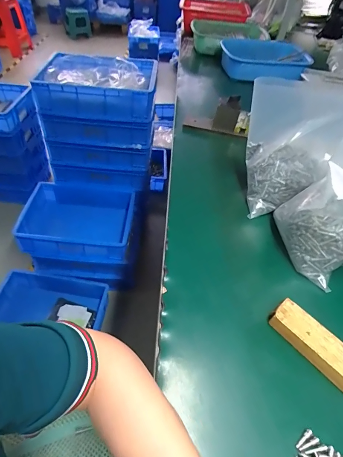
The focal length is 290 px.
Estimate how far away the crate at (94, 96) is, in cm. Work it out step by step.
Opposite edges: (30, 82), (155, 92)
Real span ~ 44.9 cm
Apparent span = sqrt((155 - 30)**2 + (92 - 82)**2) = 125 px
Distance = focal length * real span / apparent span = 290 * 44.9 / 125 = 104.2 cm
